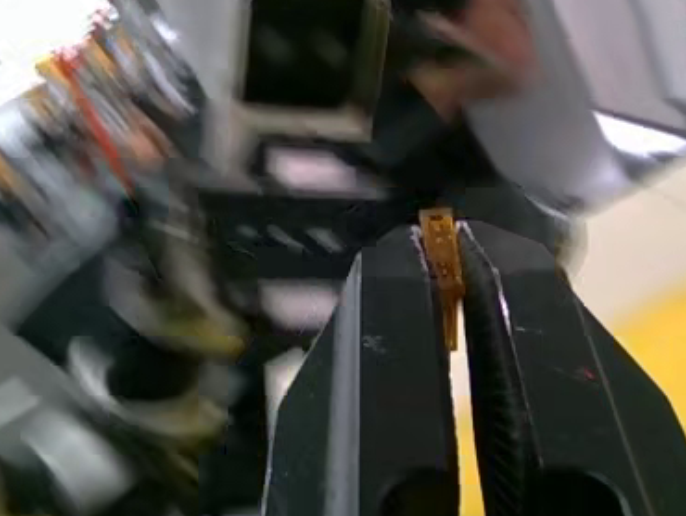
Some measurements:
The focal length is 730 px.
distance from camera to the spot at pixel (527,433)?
That's 62 millimetres.
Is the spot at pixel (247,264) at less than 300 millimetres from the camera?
yes
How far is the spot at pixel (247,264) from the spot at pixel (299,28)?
About 73 millimetres, straight-line.
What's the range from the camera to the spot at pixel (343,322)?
Approximately 76 millimetres.
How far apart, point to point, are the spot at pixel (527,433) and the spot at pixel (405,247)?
~33 millimetres
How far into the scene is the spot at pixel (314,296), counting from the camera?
It's about 192 millimetres away.
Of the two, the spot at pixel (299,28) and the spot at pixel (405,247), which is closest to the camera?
The spot at pixel (405,247) is nearer.
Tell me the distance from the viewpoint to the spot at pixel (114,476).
The spot at pixel (114,476) sits about 361 millimetres away.
